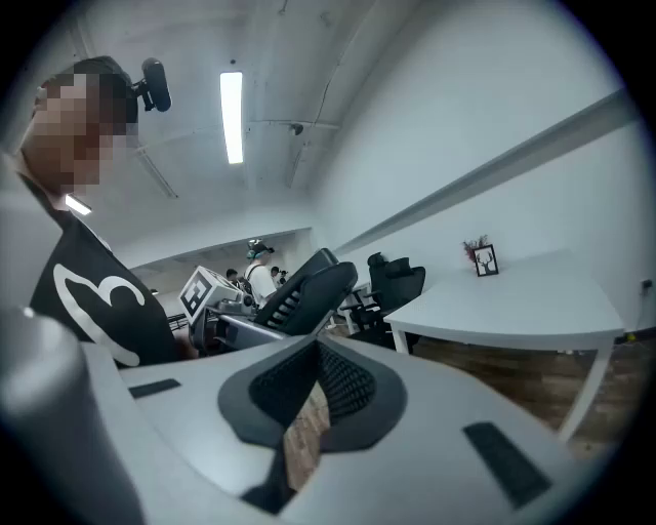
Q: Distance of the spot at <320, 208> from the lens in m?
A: 2.97 m
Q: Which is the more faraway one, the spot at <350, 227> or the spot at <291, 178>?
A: the spot at <291, 178>
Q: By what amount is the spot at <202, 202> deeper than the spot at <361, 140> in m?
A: 0.78 m
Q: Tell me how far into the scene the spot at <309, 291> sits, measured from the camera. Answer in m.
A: 0.16 m
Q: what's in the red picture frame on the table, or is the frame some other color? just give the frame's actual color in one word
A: black
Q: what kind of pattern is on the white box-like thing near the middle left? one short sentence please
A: it has a black and white square marker pattern, like a fiducial tag.
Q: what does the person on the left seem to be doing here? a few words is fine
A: possibly operating or handling some equipment
